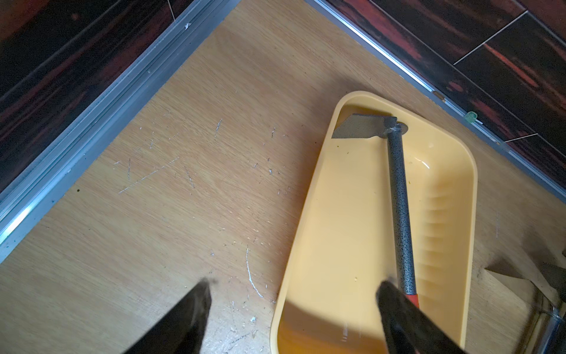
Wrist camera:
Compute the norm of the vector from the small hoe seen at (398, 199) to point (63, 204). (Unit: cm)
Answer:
44.6
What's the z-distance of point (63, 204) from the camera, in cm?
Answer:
24.6
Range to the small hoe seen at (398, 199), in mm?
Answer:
295
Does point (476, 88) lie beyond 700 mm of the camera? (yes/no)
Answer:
No.
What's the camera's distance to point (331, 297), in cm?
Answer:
29.1
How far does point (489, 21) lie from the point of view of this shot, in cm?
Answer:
30.1
